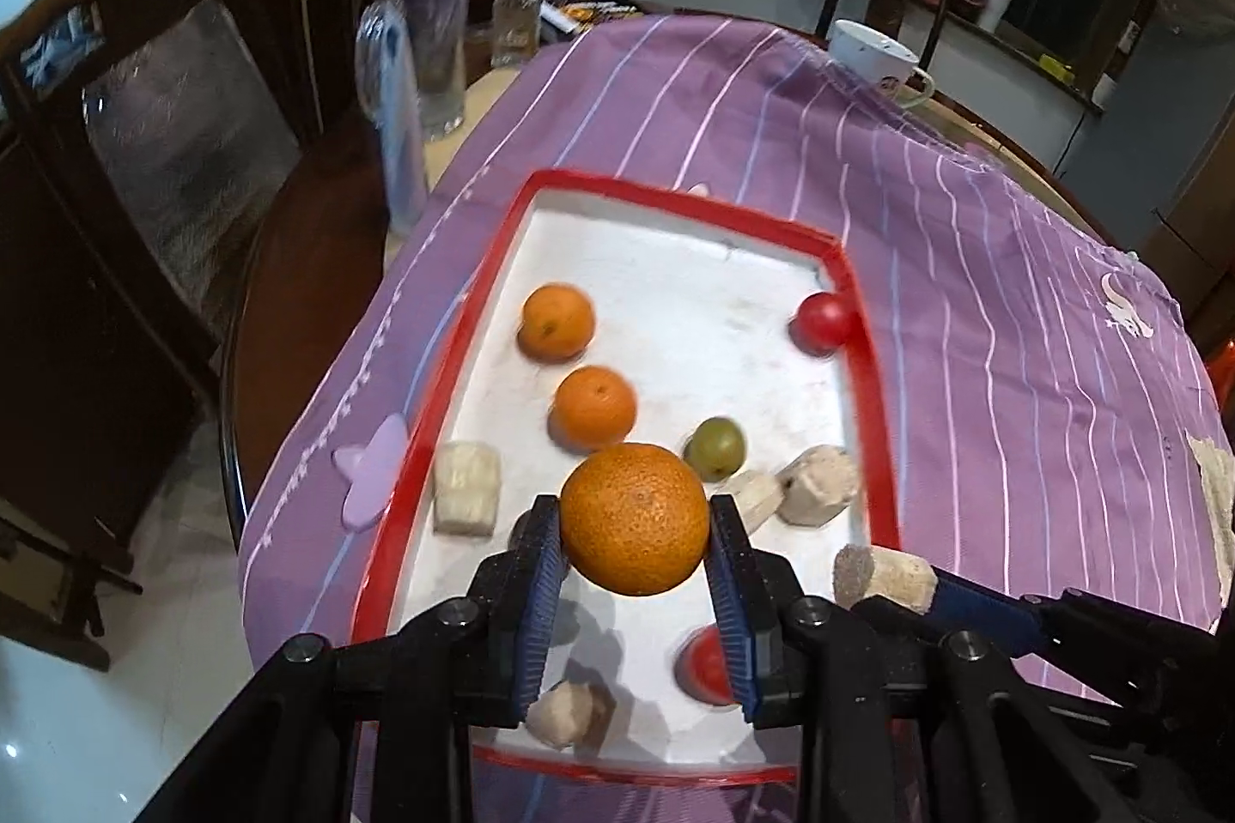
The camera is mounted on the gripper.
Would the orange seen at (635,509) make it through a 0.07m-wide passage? Yep
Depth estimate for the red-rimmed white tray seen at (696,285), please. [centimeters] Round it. 30cm or so.
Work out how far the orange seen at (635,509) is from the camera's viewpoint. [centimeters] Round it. About 10cm from the camera.
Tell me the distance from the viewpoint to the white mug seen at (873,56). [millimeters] It's about 437mm away.
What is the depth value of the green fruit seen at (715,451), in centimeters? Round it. Close to 22cm.
